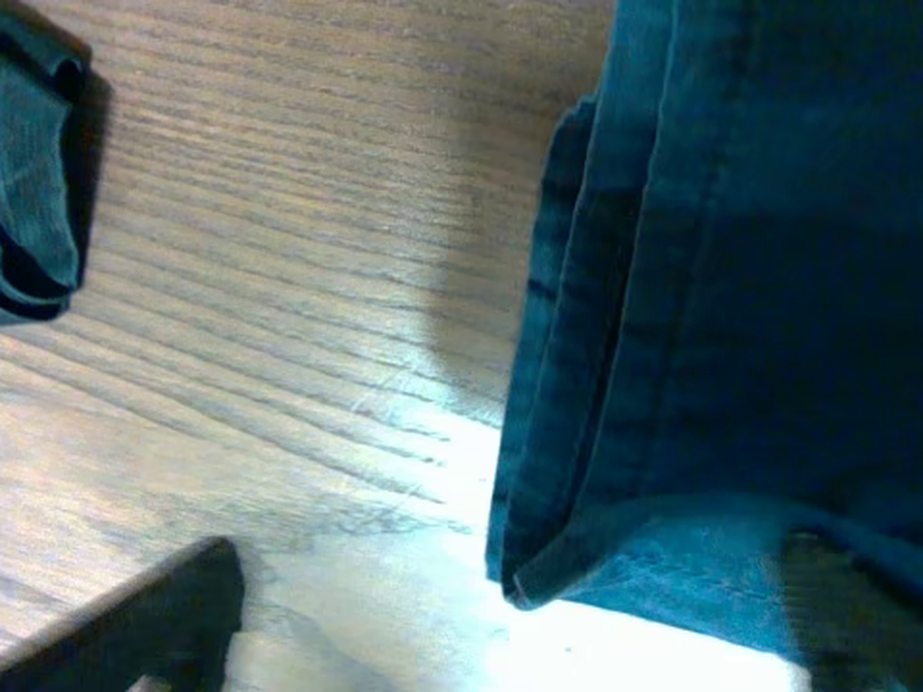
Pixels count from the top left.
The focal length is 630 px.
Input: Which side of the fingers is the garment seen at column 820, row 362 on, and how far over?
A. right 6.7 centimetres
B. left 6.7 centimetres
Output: A. right 6.7 centimetres
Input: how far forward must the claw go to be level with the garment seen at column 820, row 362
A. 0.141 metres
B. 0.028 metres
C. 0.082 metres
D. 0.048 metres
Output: D. 0.048 metres
